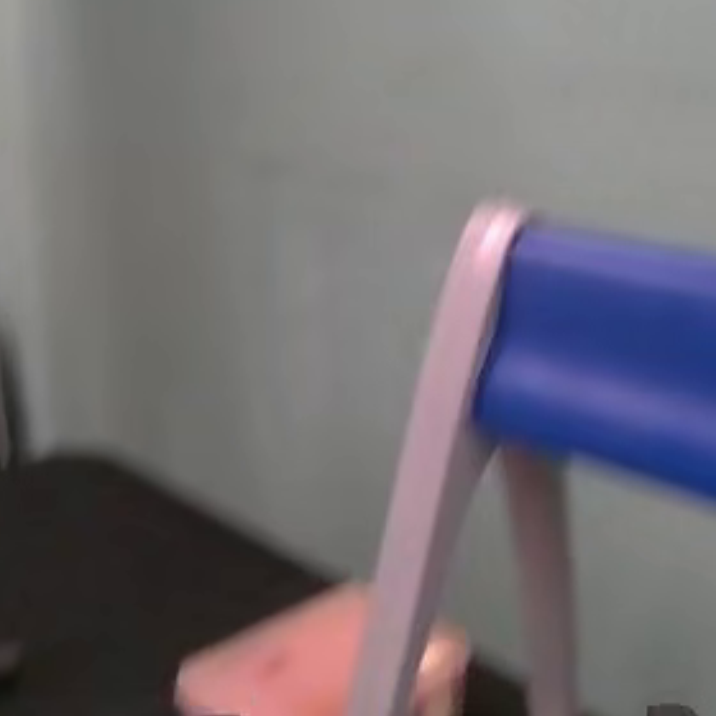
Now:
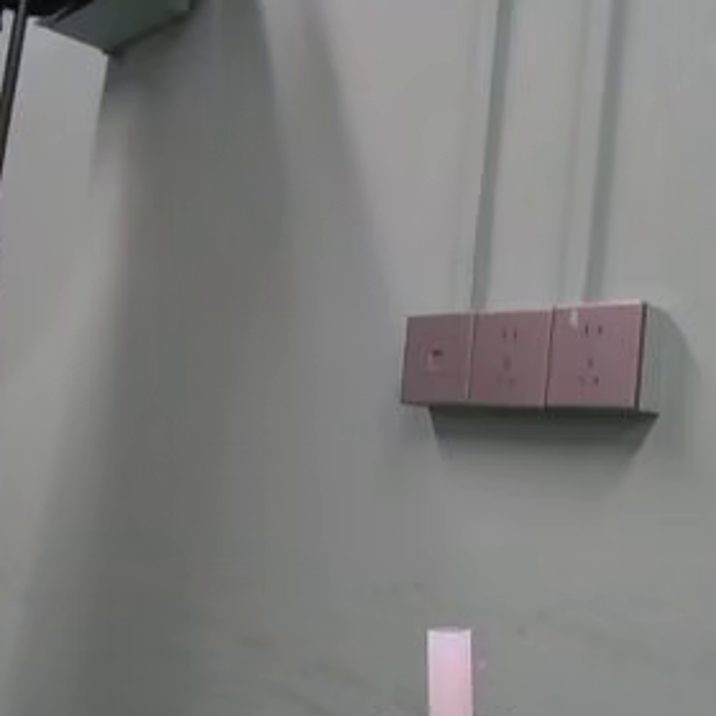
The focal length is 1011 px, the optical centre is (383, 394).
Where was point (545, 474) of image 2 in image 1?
out of view
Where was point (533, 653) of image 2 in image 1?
[580, 114]
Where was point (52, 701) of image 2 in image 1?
[81, 267]
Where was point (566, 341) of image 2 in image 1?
out of view
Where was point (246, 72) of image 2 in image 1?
out of view
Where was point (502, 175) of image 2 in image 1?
out of view
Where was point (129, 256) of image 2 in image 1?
out of view
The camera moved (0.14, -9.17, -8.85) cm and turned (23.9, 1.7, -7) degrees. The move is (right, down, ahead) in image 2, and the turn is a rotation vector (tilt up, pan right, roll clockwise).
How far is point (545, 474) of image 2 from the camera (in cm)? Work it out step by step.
Match in image 1: out of view, so can't triangulate
Depth by eye ≈ 88.0 cm
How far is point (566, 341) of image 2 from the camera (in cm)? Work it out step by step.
Match in image 1: out of view, so can't triangulate
Depth by eye ≈ 83.3 cm
